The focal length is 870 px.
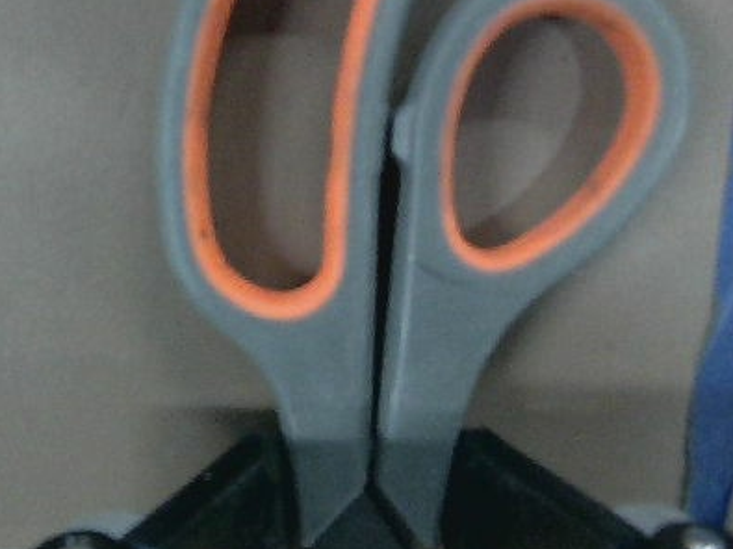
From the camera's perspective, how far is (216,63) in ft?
0.450

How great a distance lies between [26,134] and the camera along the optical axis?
13.6 centimetres

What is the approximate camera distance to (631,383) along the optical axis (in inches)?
6.02

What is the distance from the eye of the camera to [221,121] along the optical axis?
141 millimetres

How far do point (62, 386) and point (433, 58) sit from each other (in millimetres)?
81

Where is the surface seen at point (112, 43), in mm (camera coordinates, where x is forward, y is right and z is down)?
(135, -41, -37)

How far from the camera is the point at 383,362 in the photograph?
143 millimetres

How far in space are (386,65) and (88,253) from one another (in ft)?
0.188

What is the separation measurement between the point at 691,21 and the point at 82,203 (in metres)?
0.103

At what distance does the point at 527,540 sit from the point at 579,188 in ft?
0.192

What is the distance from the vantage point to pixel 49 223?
0.139m

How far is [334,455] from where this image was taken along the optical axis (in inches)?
5.29

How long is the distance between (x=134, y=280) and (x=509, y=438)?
0.070 metres

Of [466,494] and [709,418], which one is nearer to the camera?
[466,494]

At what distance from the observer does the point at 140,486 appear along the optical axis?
0.149 metres

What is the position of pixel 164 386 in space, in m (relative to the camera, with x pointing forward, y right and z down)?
(0.146, -0.034, 0.019)

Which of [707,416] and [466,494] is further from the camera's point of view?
[707,416]

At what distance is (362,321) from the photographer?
133 millimetres

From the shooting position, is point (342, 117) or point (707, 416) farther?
point (707, 416)

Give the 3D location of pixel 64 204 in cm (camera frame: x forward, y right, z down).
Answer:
(13.9, -4.9, -1.1)

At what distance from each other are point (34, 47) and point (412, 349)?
77 mm
